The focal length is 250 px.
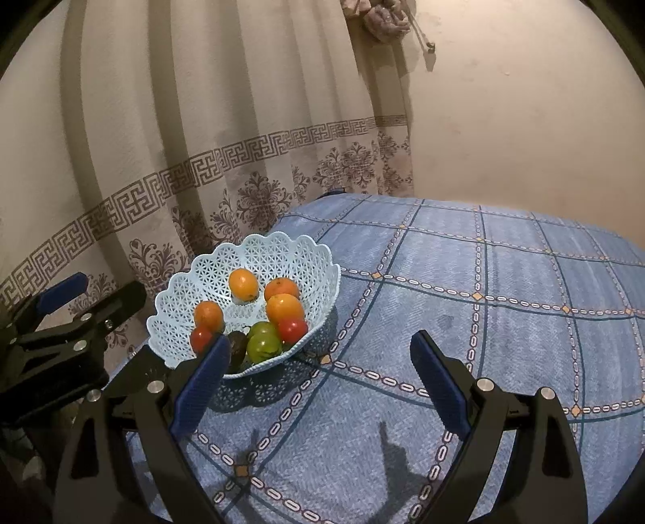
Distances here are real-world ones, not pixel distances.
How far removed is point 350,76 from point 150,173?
2.004 ft

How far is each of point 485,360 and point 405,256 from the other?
0.581 feet

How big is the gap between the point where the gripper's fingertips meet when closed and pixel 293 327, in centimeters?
9.1

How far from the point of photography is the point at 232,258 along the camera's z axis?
1.078 feet

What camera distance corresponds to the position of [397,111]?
877 mm

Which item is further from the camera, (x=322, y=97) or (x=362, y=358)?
(x=322, y=97)

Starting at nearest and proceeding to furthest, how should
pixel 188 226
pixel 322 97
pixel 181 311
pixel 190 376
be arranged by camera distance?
pixel 190 376 < pixel 181 311 < pixel 188 226 < pixel 322 97

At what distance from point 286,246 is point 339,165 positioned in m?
0.418

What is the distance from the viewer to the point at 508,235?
12.55 inches

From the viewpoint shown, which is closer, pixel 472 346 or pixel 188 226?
pixel 472 346

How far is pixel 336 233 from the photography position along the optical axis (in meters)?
0.405

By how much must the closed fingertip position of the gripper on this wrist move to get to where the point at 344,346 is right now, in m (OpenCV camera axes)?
(0.022, 0.040, 0.097)

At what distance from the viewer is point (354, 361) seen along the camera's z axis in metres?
0.210

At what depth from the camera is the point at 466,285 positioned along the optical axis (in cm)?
25.6

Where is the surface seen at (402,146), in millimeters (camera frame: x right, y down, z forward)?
(357, -524, 961)

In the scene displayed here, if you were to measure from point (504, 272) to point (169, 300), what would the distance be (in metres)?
0.421

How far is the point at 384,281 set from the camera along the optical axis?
291 mm

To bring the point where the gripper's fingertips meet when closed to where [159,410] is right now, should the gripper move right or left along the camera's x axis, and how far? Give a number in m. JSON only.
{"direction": "left", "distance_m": 0.050}

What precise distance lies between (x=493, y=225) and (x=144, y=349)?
0.567m

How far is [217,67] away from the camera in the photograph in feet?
1.050

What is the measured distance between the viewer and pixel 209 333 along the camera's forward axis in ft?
0.760

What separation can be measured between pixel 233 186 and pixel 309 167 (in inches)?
9.26

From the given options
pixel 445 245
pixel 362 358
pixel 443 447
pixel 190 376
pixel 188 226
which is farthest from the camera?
pixel 188 226

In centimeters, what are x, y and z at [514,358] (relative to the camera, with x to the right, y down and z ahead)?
(18.0, 8.6, 16.7)

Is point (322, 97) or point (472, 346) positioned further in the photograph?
point (322, 97)

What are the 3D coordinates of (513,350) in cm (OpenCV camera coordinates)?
(18.3, 8.0, 17.3)

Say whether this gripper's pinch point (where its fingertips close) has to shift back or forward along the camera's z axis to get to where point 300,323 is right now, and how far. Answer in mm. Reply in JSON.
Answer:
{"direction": "forward", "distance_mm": 88}
